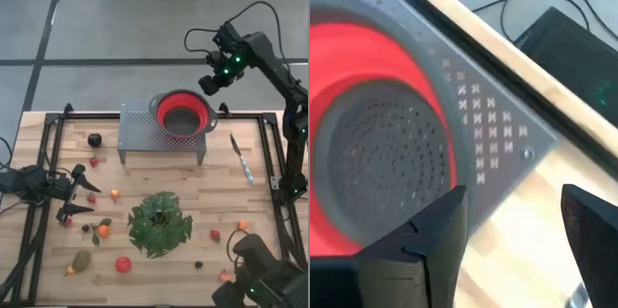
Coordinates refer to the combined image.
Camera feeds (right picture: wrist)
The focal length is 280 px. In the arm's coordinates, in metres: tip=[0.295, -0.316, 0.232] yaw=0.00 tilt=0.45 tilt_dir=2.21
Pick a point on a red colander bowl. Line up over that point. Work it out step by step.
Red colander bowl: pixel (317, 145)
Spot straight below the gripper: (558, 167)
Gap right in the picture: about -0.188 m
Gap up in the picture: about 0.024 m
Picture right, in the arm's axes = (cos(yaw), sin(yaw)) = (cos(0.00), sin(0.00)) = (1.000, 0.000)
Picture up, in the arm's axes = (-sin(yaw), cos(yaw)) = (0.000, 1.000)
Move = gap right * picture right + gap up * picture up = -0.188 * (1.000, 0.000) + 0.024 * (0.000, 1.000) = (-0.188, 0.024) m
Target = tip + move = (0.295, -0.316) + (-0.188, 0.024) = (0.107, -0.292) m
Length of the move = sqrt((-0.188)^2 + 0.024^2) = 0.190 m
Lined up already (within 0.02 m)? 0.190 >= 0.02, so no
